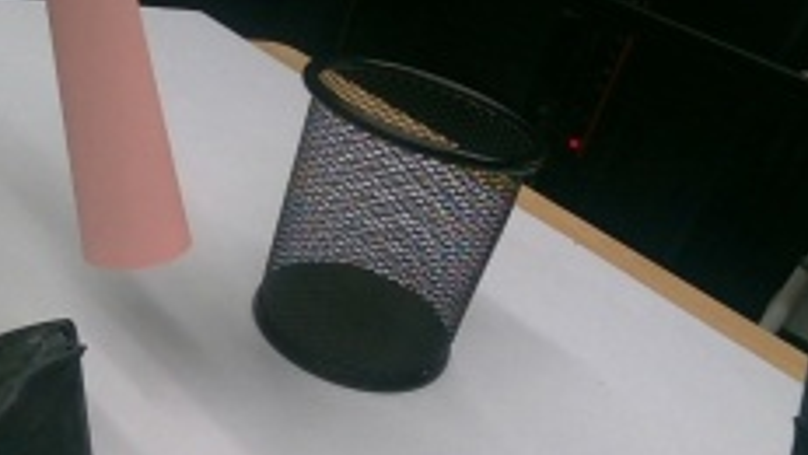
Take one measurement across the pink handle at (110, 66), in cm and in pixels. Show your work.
Actual span ≈ 2.3 cm
Opposite edges: (57, 78), (149, 59)
Span in the image = √((149 - 57)² + (78 - 59)²) = 94 px
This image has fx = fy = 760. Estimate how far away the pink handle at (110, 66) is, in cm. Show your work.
Distance = focal length × actual span / span in the image = 760 × 2.3 / 94 = 18.6 cm
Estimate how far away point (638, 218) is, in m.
1.753
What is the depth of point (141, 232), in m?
0.204
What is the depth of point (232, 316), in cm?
29.6
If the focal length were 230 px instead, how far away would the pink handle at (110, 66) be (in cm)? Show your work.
Distance = focal length × actual span / span in the image = 230 × 2.3 / 94 = 5.6 cm
